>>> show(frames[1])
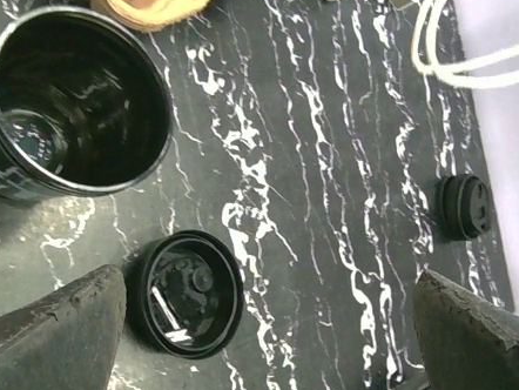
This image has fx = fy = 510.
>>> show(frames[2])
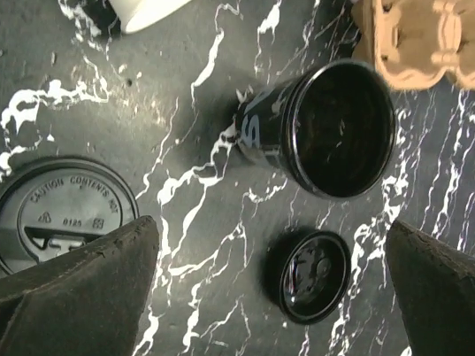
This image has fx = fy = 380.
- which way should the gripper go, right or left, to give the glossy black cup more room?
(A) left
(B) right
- (A) left
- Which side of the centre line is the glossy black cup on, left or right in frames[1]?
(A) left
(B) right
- (A) left
